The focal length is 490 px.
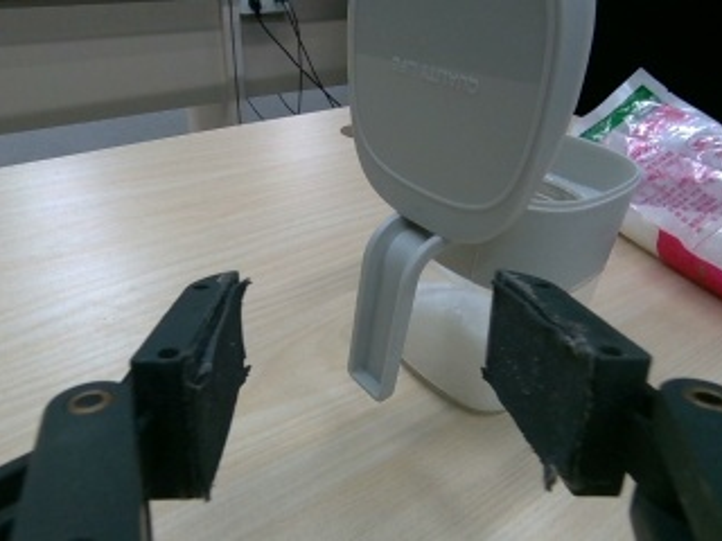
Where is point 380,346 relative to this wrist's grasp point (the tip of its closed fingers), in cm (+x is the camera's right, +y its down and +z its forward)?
(0.5, 2.1, 6.9)

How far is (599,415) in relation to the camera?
0.07m

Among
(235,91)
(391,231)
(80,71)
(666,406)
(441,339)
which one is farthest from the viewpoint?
(235,91)

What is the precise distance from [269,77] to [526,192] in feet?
5.67

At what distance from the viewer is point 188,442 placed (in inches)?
2.81

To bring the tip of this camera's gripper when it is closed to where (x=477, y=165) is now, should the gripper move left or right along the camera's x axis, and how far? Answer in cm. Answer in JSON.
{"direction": "right", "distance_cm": 3.0}

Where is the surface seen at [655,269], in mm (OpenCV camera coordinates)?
(187, -1, 322)

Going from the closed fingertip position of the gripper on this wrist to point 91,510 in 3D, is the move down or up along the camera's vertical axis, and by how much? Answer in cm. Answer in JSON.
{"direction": "down", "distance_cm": 1.7}

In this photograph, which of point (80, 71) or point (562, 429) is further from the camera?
point (80, 71)

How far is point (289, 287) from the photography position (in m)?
0.29

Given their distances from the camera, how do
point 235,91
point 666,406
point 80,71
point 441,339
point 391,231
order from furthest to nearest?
point 235,91 > point 80,71 > point 441,339 > point 391,231 > point 666,406

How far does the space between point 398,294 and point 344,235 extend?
177 millimetres

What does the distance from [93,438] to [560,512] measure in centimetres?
17.7

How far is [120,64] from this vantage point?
1.49 m

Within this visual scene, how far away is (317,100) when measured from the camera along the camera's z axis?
1.80 m

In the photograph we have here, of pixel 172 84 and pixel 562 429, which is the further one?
pixel 172 84

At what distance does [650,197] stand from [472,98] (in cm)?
25.0

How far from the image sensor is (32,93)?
1.41 meters

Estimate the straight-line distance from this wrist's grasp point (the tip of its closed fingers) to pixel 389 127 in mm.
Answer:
71

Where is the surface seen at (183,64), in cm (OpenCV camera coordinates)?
(-58.0, -67.6, 156.3)

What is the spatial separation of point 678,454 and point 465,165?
0.10m

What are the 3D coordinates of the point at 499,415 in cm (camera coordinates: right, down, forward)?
(6.0, 6.4, 21.8)

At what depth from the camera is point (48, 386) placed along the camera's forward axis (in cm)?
21.5

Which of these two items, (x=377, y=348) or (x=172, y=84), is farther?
(x=172, y=84)

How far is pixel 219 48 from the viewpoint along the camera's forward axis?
1.58 m

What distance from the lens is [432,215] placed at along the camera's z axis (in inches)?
6.27

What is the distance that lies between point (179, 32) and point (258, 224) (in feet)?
4.76
